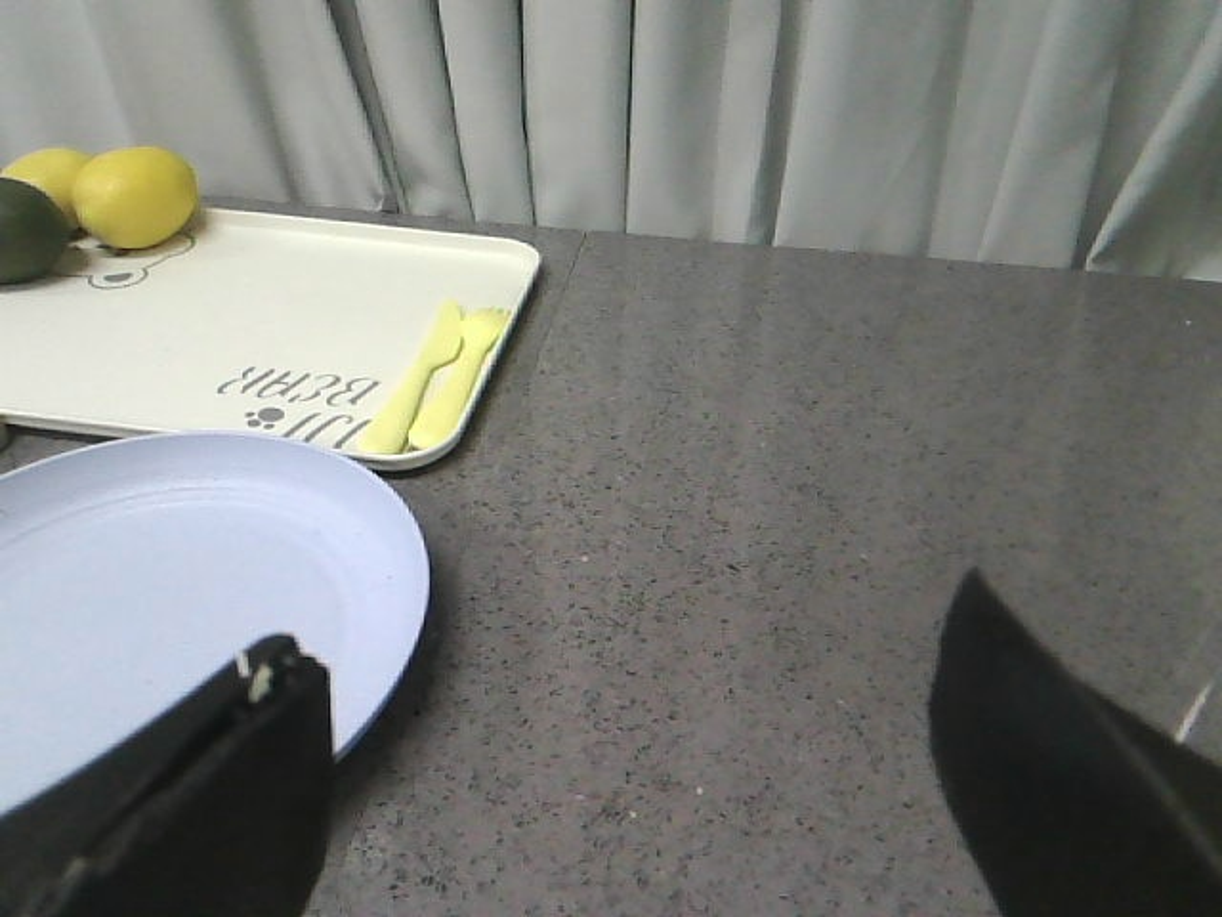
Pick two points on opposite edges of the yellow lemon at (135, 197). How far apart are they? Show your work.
True size ≈ 6.5 cm
Edge pixels: (135, 148), (135, 247)
Size in pixels = 247 - 148 = 99 px
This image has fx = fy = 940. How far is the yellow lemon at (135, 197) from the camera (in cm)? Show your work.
Distance = focal length * true size / size in pixels = 940 * 6.5 / 99 = 61.7 cm
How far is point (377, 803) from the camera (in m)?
0.326
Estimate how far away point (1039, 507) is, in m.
0.465
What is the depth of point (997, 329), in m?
0.611
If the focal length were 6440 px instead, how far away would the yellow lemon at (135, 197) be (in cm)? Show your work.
Distance = focal length * true size / size in pixels = 6440 * 6.5 / 99 = 422.8 cm
